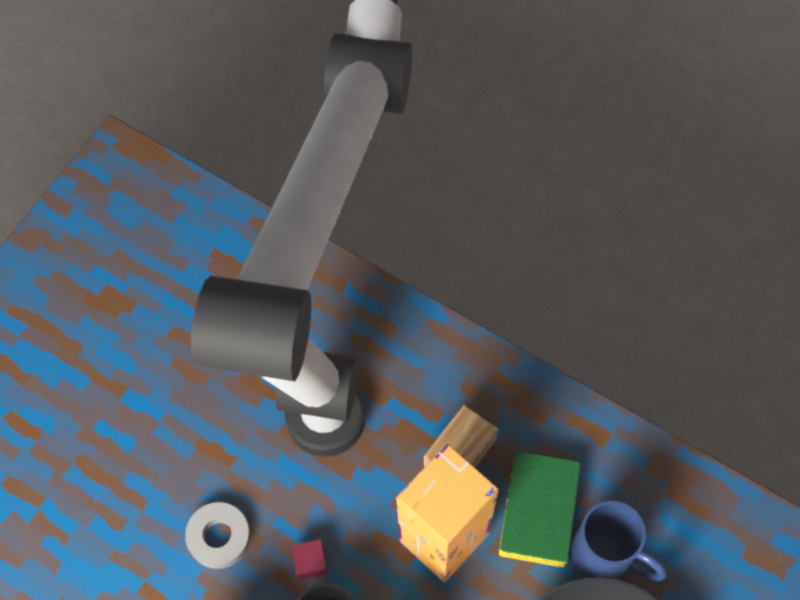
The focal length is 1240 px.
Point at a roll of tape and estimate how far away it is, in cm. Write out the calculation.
Position in the image: (205, 522)
Endpoints: (195, 512), (240, 558)
Apparent span = sqrt((240 - 195)**2 + (558 - 512)**2) = 64 px
Real span ~ 7.2 cm
Depth = focal length * real span / apparent span = 1240 * 7.2 / 64 = 139.5 cm
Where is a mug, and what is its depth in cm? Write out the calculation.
Position in the image: (613, 542)
Endpoints: (618, 576), (621, 503)
Apparent span = sqrt((621 - 618)**2 + (576 - 503)**2) = 73 px
Real span ~ 7.8 cm
Depth = focal length * real span / apparent span = 1240 * 7.8 / 73 = 132.5 cm
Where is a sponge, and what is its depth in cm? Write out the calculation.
Position in the image: (540, 509)
Endpoints: (532, 561), (548, 456)
Apparent span = sqrt((548 - 532)**2 + (561 - 456)**2) = 106 px
Real span ~ 11.7 cm
Depth = focal length * real span / apparent span = 1240 * 11.7 / 106 = 136.9 cm
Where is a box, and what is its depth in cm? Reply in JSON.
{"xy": [446, 512], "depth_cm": 117.4}
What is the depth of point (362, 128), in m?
1.10
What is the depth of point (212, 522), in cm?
137.0
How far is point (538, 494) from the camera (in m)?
1.35
